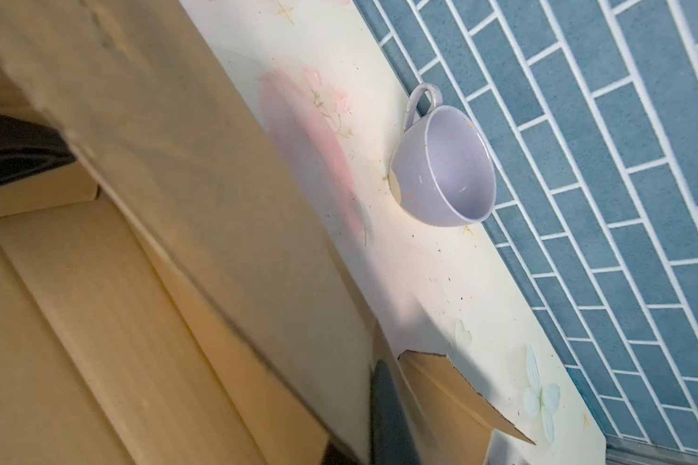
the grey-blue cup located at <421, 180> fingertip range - 21.9 cm
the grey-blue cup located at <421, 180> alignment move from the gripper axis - right by 5.6 cm, down by 3.3 cm
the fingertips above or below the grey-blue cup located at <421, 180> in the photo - below
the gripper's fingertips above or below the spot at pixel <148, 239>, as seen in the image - below
